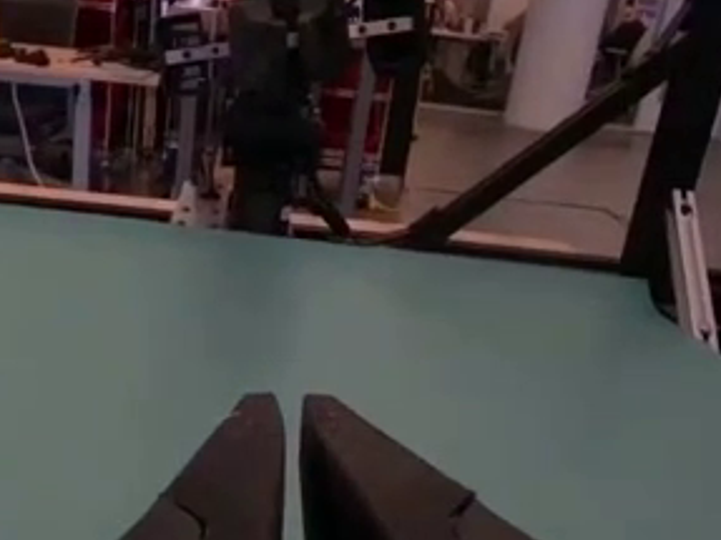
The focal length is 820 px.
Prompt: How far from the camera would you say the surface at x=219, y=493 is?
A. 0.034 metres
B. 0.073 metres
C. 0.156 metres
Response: B

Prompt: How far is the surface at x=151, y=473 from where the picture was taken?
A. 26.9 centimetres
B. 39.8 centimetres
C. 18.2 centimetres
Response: B

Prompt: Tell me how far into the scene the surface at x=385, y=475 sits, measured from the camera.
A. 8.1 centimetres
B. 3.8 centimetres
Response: A

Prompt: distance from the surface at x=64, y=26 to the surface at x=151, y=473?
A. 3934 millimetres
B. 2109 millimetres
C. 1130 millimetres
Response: A

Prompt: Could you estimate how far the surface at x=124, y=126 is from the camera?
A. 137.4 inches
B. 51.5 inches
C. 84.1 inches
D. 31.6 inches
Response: A

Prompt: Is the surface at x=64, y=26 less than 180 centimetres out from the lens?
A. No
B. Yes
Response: A

